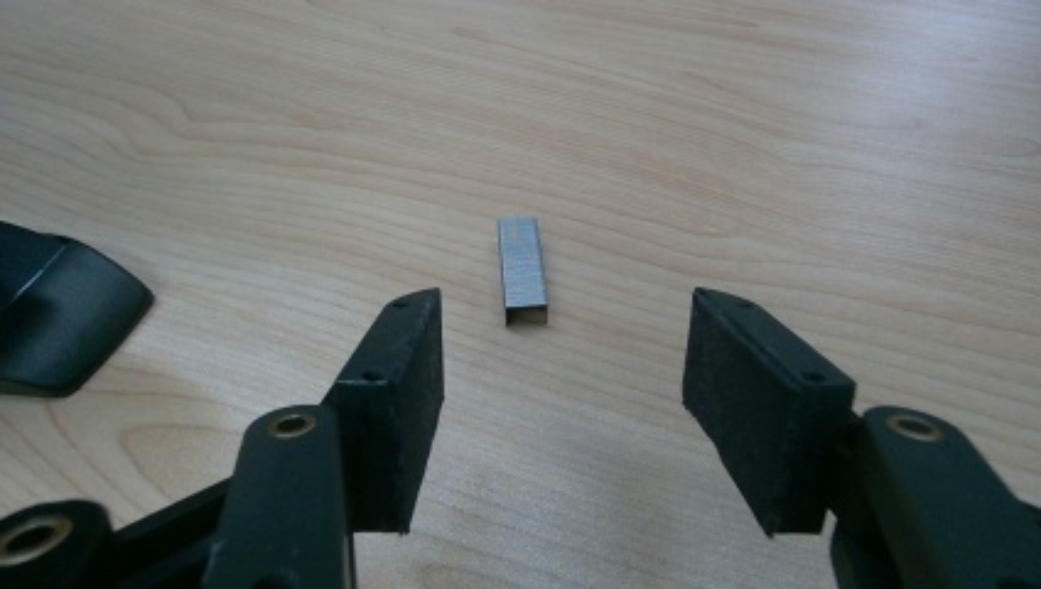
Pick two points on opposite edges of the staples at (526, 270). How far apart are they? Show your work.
Physical span ≈ 1.2 cm
Endpoints: (503, 272), (544, 269)
Apparent span = √((544 − 503)² + (272 − 269)²) = 41 px
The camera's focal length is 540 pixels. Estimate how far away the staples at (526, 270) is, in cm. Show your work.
Depth = focal length × physical span ÷ apparent span = 540 × 1.2 ÷ 41 = 15.8 cm
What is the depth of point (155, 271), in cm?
17.5
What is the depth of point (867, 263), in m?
0.174
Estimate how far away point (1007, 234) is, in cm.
18.1
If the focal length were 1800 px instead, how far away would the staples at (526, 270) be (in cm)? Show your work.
Depth = focal length × physical span ÷ apparent span = 1800 × 1.2 ÷ 41 = 52.7 cm
